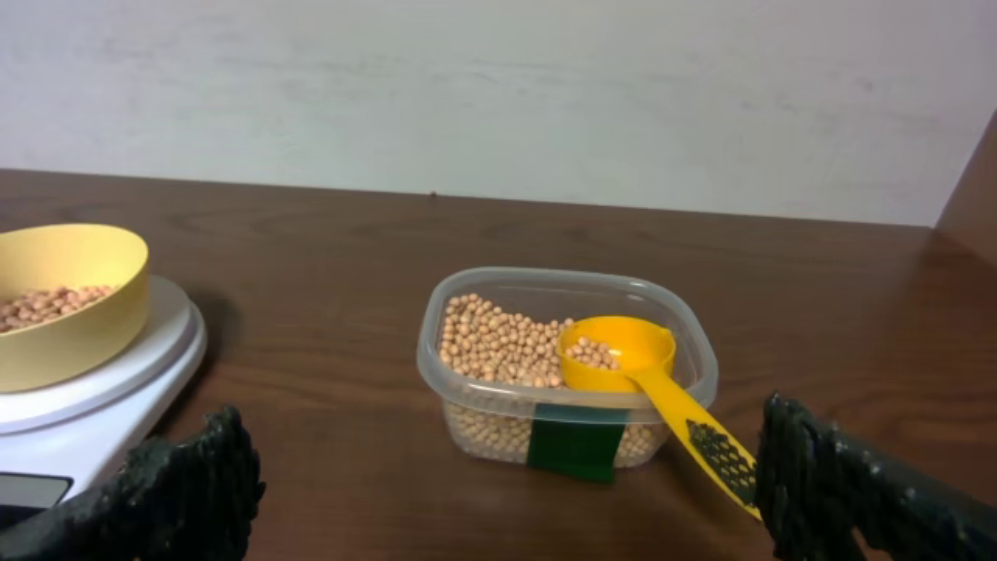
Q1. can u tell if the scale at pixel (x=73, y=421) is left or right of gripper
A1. Left, no doubt.

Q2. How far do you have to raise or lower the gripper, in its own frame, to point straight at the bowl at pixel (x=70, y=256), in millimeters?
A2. It's 48 mm down in the gripper's frame.

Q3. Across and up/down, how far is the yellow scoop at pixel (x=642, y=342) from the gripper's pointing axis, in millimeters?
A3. Move 86 mm right and 86 mm down.

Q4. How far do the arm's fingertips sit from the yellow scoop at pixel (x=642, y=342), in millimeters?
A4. Around 220 mm, I'd say.

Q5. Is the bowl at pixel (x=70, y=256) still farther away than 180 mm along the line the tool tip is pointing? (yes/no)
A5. yes

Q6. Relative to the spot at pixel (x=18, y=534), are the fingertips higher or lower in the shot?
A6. In the shot, the fingertips appear higher than the spot at pixel (x=18, y=534).

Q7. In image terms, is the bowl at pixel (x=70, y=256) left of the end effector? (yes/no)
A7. yes

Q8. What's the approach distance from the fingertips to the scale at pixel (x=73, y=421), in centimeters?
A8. 13.7 cm ahead.

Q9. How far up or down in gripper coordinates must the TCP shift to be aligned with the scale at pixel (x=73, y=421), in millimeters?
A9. Shift 109 mm down.

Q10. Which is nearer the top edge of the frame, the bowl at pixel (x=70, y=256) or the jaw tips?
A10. The bowl at pixel (x=70, y=256) is closer to the top edge than the jaw tips.

